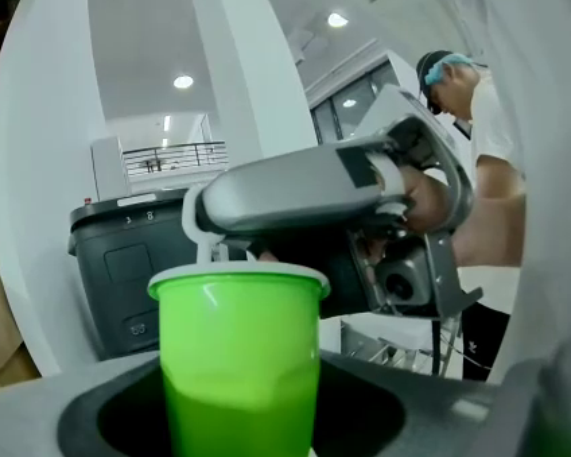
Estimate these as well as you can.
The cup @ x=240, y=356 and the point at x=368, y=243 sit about 9.8 centimeters from each other.
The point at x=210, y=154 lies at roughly 422.0 centimeters from the camera.
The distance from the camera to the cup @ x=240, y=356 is 5.5 centimeters.
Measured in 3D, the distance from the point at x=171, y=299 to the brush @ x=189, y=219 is 3.2 centimeters.
